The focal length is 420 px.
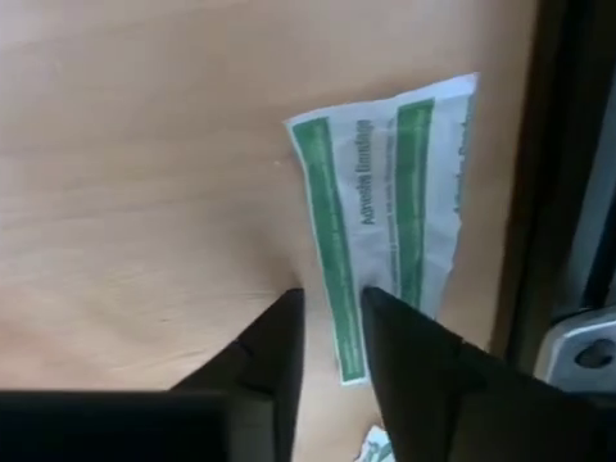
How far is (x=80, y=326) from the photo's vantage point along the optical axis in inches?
3.85

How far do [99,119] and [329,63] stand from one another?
4.3 centimetres

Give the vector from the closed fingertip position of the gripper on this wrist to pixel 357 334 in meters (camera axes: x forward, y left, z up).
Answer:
(0.006, -0.008, -0.010)

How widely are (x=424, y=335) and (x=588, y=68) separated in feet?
0.183

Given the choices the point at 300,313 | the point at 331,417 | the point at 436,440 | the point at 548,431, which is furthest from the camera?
the point at 331,417

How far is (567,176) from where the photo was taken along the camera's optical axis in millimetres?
86

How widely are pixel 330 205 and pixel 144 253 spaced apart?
43mm

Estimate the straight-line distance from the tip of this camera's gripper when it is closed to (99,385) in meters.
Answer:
0.067

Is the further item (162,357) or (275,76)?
(162,357)

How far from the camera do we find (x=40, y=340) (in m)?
0.098

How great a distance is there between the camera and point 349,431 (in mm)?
140

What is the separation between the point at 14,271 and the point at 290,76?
2.83 inches

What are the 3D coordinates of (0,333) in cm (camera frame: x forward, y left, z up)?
(9.5, 7.3, -2.4)

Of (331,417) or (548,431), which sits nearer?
(548,431)

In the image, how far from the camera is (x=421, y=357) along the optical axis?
6.9 centimetres

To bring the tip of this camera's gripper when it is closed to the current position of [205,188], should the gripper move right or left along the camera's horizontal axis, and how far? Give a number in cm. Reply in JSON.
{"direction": "left", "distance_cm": 2.7}

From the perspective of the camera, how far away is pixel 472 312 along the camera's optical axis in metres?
0.119

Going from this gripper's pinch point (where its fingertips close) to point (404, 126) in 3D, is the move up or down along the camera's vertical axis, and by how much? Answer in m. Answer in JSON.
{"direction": "up", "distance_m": 0.040}

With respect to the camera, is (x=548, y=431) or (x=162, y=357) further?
(x=162, y=357)

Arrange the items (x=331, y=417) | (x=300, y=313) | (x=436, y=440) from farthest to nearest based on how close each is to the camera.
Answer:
(x=331, y=417) > (x=300, y=313) > (x=436, y=440)

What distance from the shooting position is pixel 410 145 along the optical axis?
0.088 metres

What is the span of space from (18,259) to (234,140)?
0.175 ft

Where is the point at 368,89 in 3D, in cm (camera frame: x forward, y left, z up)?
(8.0, -1.2, 2.7)

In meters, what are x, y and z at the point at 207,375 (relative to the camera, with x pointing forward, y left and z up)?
(0.061, 0.015, -0.022)

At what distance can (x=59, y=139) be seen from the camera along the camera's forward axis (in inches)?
2.93

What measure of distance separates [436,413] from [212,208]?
0.057 metres

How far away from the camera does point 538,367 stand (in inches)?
4.14
